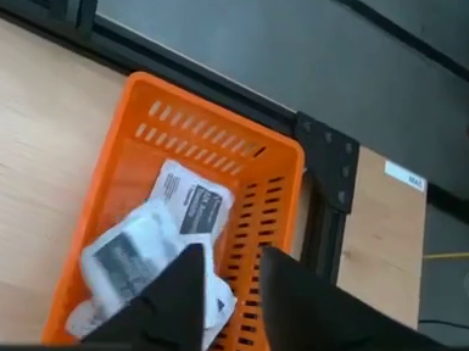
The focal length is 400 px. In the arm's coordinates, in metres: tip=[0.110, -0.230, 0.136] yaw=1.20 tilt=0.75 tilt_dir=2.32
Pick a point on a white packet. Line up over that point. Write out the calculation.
White packet: at (200, 201)
Where the gripper would land: (119, 303)
Gap right in the picture ~ 0.043 m
Gap up in the picture ~ 0.064 m
Picture right, in the arm's axes = (cos(yaw), sin(yaw)) = (cos(1.20), sin(1.20)) = (0.362, 0.932)
Picture up, in the arm's axes = (-sin(yaw), cos(yaw)) = (-0.932, 0.362)
Move = gap right * picture right + gap up * picture up = 0.043 * (0.362, 0.932) + 0.064 * (-0.932, 0.362) = (-0.044, 0.063) m
New position = tip + move = (0.110, -0.230) + (-0.044, 0.063) = (0.066, -0.167) m
Length of the move = sqrt((-0.044)**2 + 0.063**2) = 0.077 m
Already lined up (within 0.02 m)? 0.077 >= 0.02, so no
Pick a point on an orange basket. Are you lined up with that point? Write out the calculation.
Orange basket: at (169, 124)
Where the gripper would land: (119, 303)
Gap right in the picture ~ 0.013 m
Gap up in the picture ~ 0.102 m
Picture right, in the arm's axes = (cos(yaw), sin(yaw)) = (cos(1.20), sin(1.20)) = (0.362, 0.932)
Picture up, in the arm's axes = (-sin(yaw), cos(yaw)) = (-0.932, 0.362)
Move = gap right * picture right + gap up * picture up = 0.013 * (0.362, 0.932) + 0.102 * (-0.932, 0.362) = (-0.090, 0.049) m
New position = tip + move = (0.110, -0.230) + (-0.090, 0.049) = (0.020, -0.181) m
Length of the move = sqrt((-0.090)**2 + 0.049**2) = 0.102 m
Lined up (within 0.02 m)? 0.102 >= 0.02, so no
